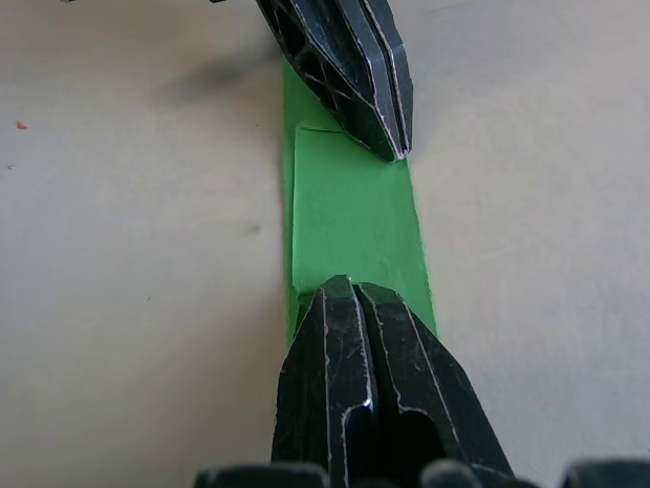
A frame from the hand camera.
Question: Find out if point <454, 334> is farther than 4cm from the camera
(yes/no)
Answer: yes

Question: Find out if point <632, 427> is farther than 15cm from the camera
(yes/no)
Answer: no

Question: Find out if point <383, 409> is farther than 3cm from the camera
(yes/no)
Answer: yes

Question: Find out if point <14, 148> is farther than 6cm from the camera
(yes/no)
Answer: yes

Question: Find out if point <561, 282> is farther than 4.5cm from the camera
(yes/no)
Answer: yes

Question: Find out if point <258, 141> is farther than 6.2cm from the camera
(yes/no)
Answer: yes

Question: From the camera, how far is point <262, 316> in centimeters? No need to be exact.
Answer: 10cm

